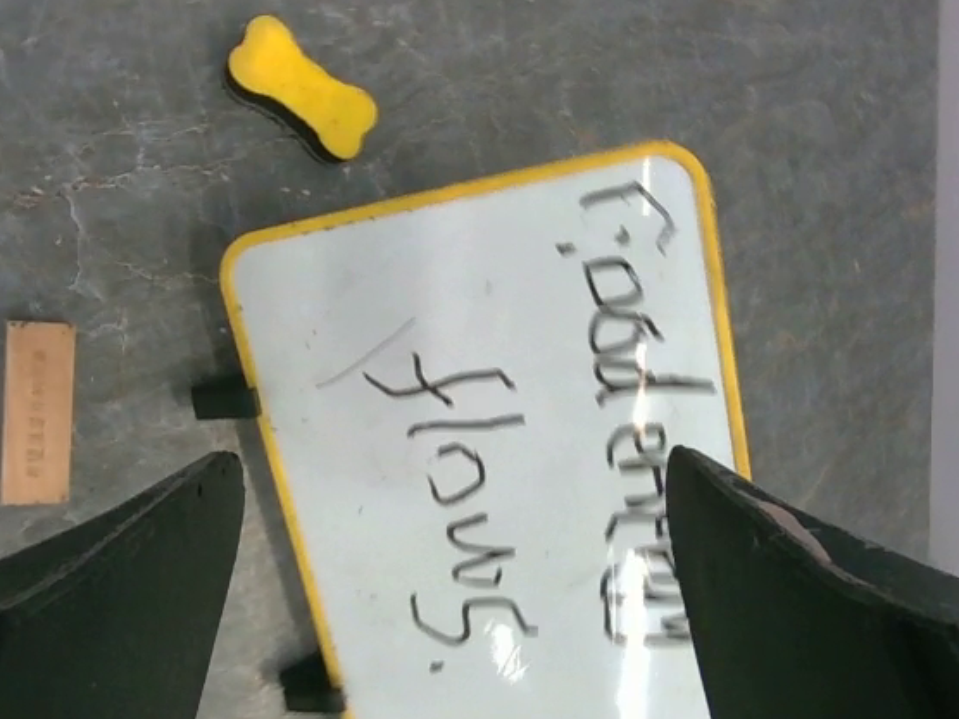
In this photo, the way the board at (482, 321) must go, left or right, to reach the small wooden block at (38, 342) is left.
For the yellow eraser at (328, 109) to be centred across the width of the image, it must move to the right.
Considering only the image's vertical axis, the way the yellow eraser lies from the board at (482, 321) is up.
